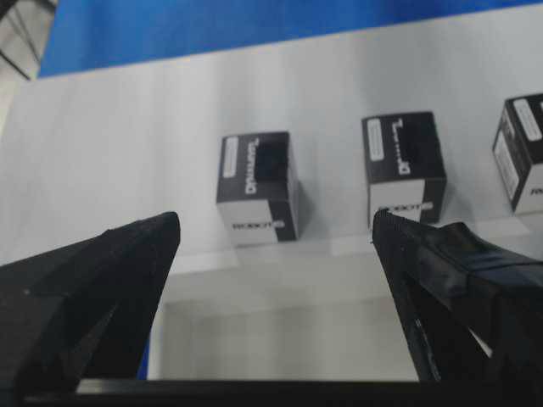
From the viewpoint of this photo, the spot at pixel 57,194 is 452 millimetres away.
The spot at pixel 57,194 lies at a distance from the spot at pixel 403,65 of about 311 millimetres.
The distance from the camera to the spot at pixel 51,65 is 668 millimetres.
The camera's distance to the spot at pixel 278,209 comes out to 356 millimetres.
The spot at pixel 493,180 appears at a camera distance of 393 millimetres.
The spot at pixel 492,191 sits 388 millimetres from the camera.
